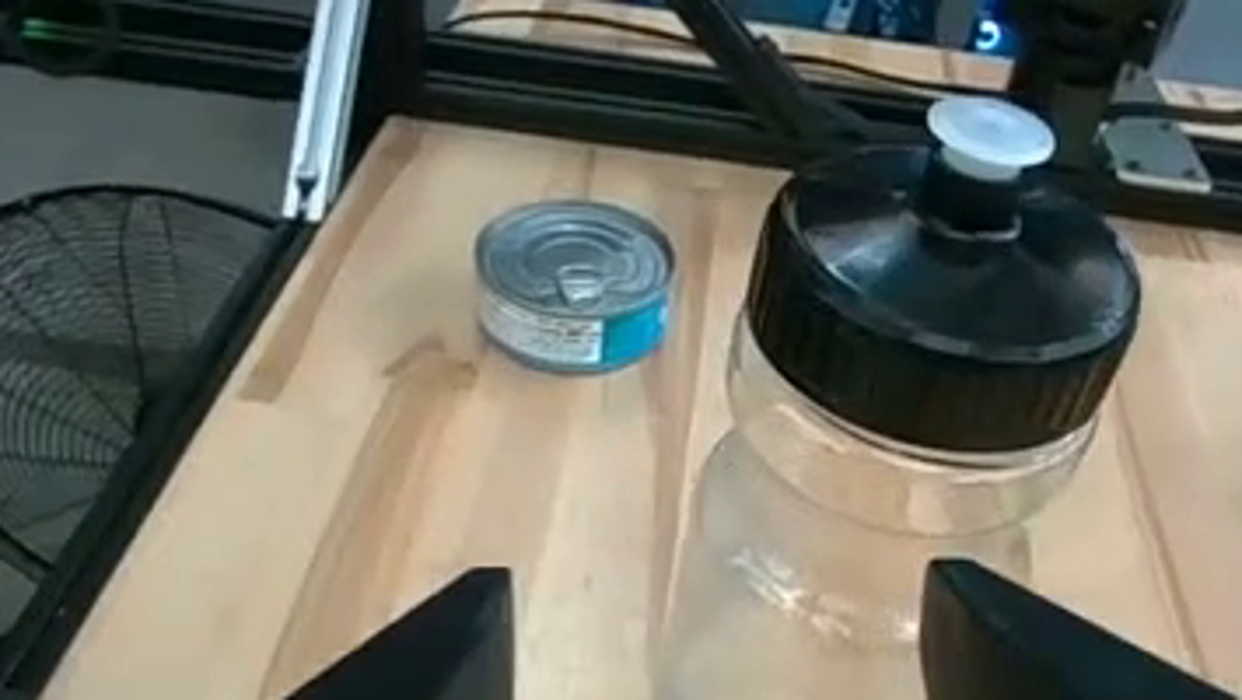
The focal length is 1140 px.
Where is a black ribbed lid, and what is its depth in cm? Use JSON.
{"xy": [939, 278], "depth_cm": 18.4}
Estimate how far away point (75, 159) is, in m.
2.122
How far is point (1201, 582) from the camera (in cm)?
42.3
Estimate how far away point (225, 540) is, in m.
0.397
